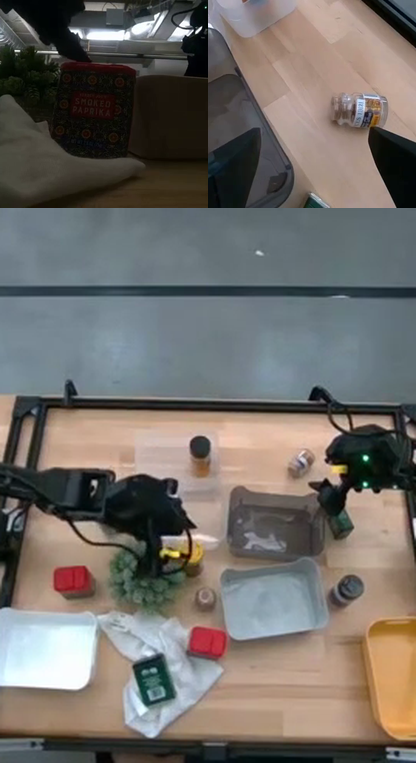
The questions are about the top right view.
the small jar at (360,110) z-depth (cm) = 21.1
the small jar at (360,110) lateral offset from jaws (cm) = right: 6.1
